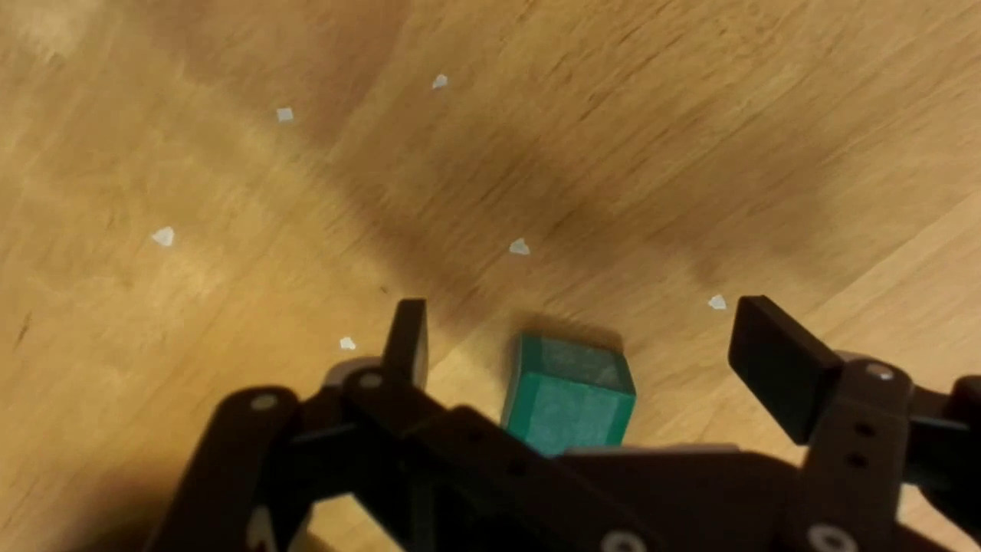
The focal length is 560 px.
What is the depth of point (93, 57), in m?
0.178
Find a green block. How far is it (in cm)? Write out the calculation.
Position in the image: (570, 401)
Edges: (509, 388), (630, 413)
Span in the image = sqrt((630 - 509)^2 + (413 - 388)^2) = 124 px
Physical span: about 3.9 cm
Distance from the camera = focal length * physical span / span in the image = 560 * 3.9 / 124 = 17.6 cm
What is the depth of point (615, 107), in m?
0.175
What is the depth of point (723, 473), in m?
0.088
